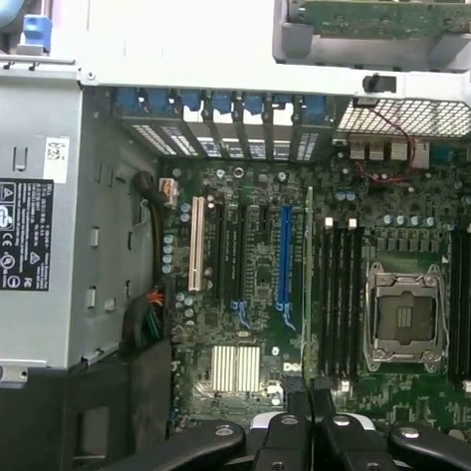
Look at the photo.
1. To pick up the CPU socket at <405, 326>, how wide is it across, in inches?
Something like 3.0 in.
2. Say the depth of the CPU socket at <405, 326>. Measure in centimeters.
Roughly 37.1 cm from the viewpoint.
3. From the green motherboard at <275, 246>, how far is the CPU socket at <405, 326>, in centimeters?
It comes to 14.5 cm.
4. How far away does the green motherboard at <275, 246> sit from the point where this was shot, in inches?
Roughly 14.7 in.
